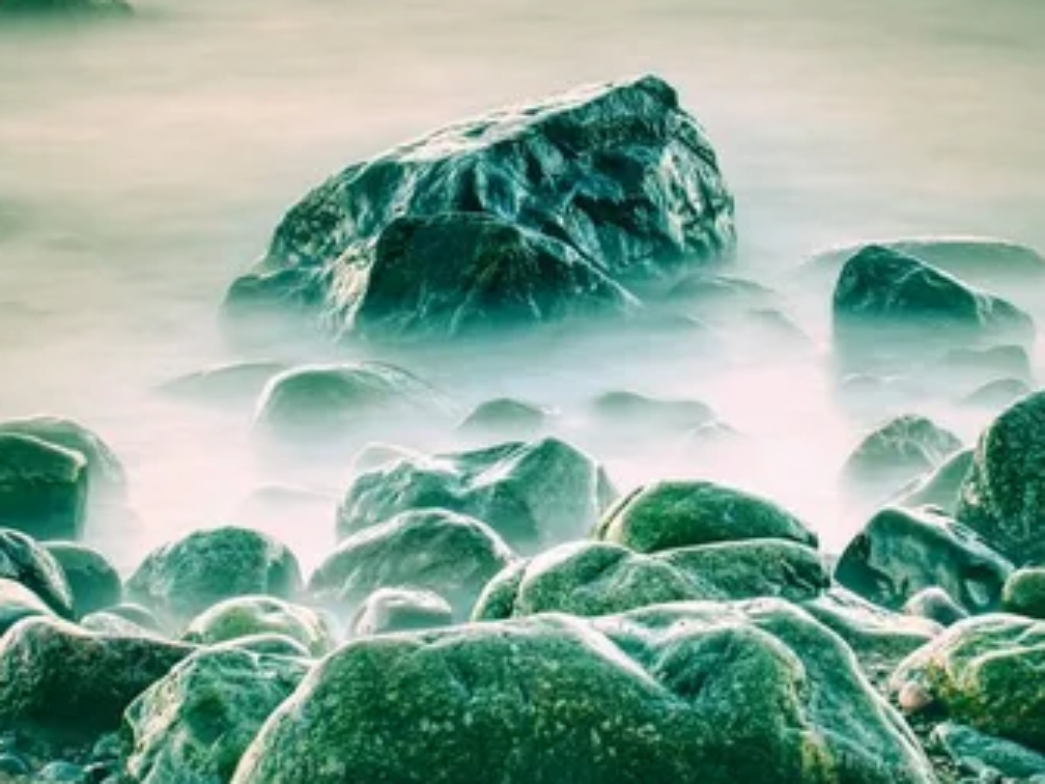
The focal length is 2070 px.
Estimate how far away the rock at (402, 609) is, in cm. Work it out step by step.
Opposite edges: (349, 629), (455, 616)
Physical size ≈ 32.1 cm
Apparent size = √((455 − 349)² + (629 − 616)²) = 107 px
Depth = focal length × physical size / apparent size = 2070 × 32.1 / 107 = 621.0 cm
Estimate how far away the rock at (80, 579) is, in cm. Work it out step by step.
Opposite edges: (68, 542), (98, 611)
Physical size ≈ 25.7 cm
Apparent size = √((98 − 68)² + (611 − 542)²) = 75 px
Depth = focal length × physical size / apparent size = 2070 × 25.7 / 75 = 709.3 cm
